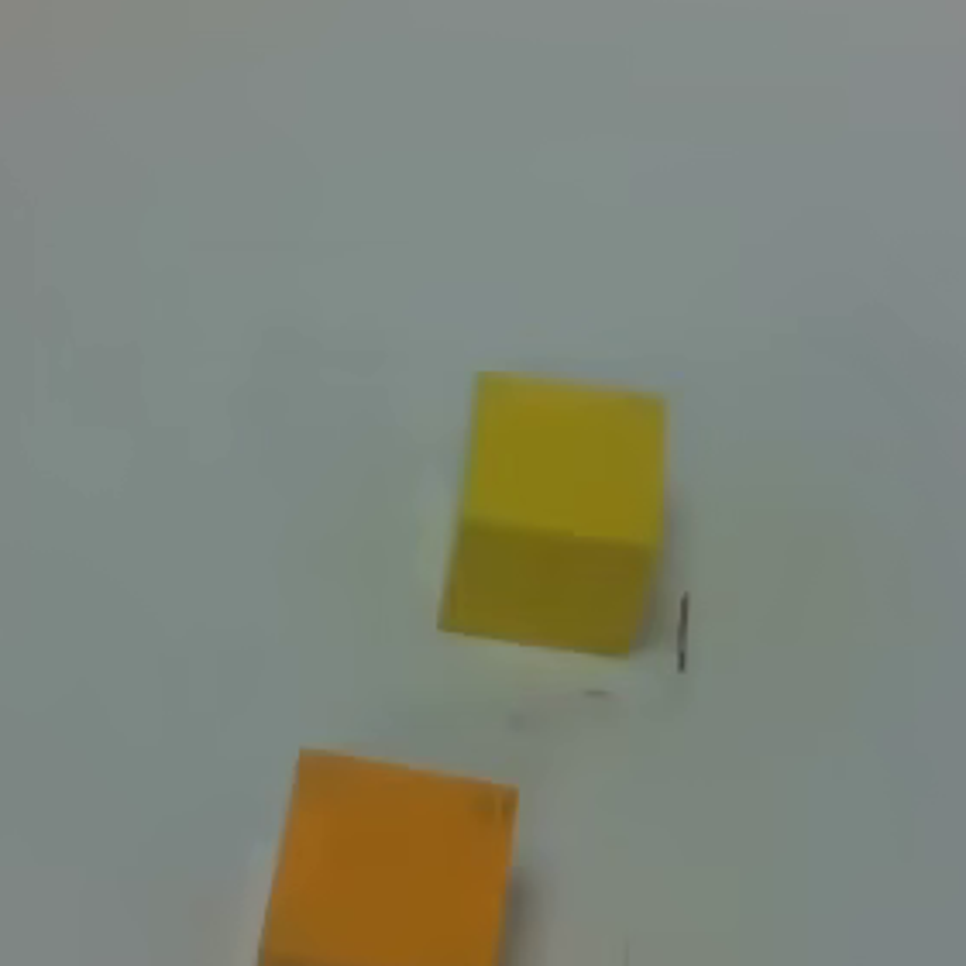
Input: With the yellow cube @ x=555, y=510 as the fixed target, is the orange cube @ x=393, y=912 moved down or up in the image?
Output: up
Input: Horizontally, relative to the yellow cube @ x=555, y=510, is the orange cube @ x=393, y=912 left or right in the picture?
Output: left
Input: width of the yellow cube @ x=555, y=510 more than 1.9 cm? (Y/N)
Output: Y
